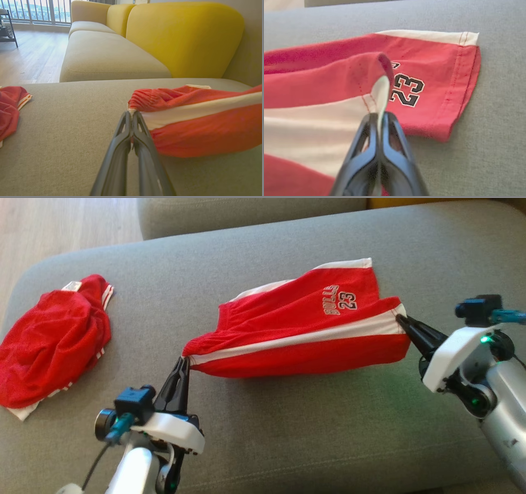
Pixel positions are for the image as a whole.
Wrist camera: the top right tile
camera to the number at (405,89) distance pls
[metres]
0.254 metres
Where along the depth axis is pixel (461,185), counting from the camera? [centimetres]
19.9 centimetres
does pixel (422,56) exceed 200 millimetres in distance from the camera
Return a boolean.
True
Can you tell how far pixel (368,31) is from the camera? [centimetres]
35.5 centimetres
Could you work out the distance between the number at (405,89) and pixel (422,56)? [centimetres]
4.6 centimetres
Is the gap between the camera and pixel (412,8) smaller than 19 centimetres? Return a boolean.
False
